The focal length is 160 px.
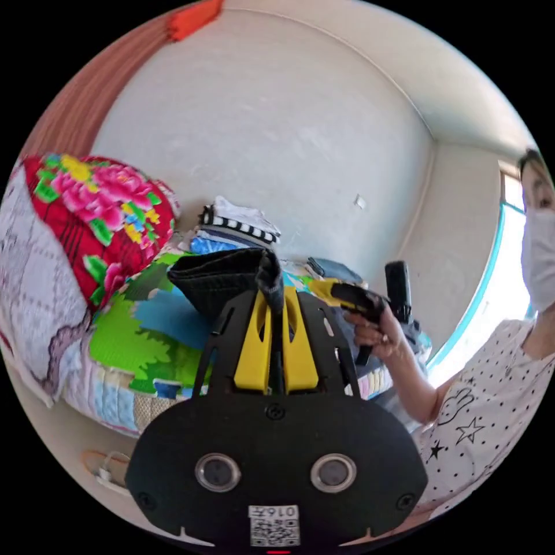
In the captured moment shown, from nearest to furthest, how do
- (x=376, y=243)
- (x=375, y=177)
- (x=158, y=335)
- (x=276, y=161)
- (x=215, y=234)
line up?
(x=158, y=335), (x=215, y=234), (x=276, y=161), (x=375, y=177), (x=376, y=243)

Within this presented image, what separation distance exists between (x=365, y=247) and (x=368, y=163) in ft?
3.208

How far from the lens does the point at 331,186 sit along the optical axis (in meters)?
1.328

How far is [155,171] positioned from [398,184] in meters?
2.551

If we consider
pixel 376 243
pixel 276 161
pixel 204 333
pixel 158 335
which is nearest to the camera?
pixel 158 335

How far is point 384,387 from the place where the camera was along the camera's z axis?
51.4 cm

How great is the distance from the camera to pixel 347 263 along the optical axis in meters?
1.842

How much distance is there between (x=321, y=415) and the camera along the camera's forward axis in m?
0.044

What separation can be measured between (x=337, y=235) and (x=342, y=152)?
845 millimetres

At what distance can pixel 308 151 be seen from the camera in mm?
1110

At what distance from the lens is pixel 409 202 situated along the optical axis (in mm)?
1685

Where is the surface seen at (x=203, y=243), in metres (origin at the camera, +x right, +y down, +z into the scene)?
(-0.437, -0.222, 0.849)

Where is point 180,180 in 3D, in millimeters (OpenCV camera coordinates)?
(-760, -774, 952)

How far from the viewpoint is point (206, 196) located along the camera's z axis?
1082 mm

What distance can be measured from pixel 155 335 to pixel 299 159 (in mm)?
1488

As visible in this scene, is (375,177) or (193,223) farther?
(375,177)

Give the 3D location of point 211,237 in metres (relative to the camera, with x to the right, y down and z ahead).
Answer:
(-0.400, -0.263, 0.884)

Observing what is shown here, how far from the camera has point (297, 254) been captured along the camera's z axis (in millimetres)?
1589

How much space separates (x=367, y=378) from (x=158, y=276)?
869mm

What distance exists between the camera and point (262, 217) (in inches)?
46.79

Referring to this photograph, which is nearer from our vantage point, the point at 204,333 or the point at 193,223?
the point at 204,333

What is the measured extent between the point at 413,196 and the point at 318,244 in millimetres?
1719

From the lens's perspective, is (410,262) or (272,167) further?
(410,262)
